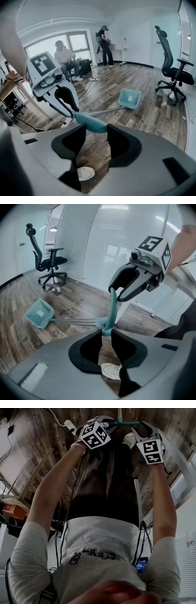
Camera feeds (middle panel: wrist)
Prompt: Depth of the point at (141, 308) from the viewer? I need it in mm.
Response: About 947 mm

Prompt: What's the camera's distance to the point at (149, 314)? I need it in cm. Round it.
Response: About 86 cm

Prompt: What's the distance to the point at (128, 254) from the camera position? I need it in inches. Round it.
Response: About 25 in

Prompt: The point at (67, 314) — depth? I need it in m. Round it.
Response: About 0.63 m

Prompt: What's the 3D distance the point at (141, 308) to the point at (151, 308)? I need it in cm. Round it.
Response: About 22 cm

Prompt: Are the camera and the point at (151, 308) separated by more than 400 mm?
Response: Yes

